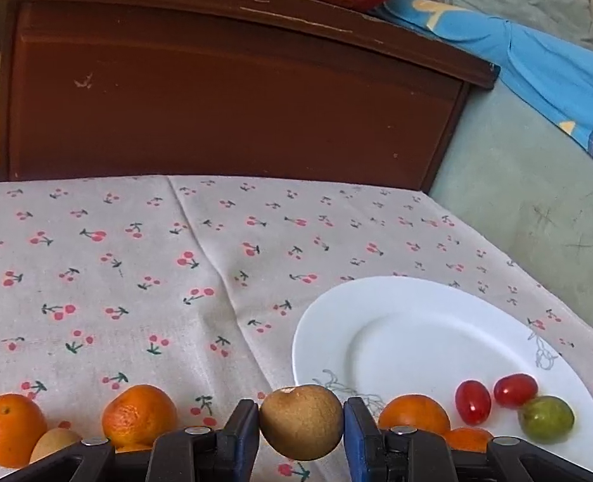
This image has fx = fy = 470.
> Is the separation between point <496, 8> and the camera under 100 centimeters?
Yep
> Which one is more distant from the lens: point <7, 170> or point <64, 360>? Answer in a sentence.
Ranking point <7, 170> and point <64, 360> by depth, the farther comes out as point <7, 170>.
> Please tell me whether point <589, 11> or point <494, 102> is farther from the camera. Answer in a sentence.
Out of point <589, 11> and point <494, 102>, the one further from the camera is point <589, 11>.
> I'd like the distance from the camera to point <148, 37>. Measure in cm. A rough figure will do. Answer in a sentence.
From where the picture was taken, point <148, 37> is about 33 centimeters away.
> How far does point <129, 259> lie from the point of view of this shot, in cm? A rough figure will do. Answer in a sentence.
In this image, the depth of point <129, 259> is roughly 28 centimeters.
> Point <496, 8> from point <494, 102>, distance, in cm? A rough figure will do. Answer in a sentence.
The real-world distance between point <496, 8> and point <494, 102> is approximately 30 centimeters.
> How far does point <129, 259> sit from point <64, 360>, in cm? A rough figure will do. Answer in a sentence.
Taking depth into account, point <64, 360> and point <129, 259> are 9 centimeters apart.
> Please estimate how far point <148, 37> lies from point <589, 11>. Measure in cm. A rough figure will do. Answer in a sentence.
The straight-line distance between point <148, 37> and point <589, 11> is 99 centimeters.
